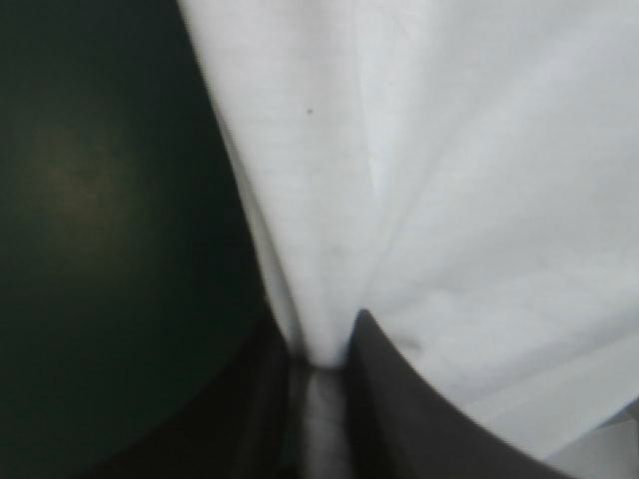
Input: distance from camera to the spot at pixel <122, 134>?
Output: ~14.9 cm
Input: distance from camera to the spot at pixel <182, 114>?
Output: ~14.9 cm
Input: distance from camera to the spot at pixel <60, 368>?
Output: ~16.7 cm
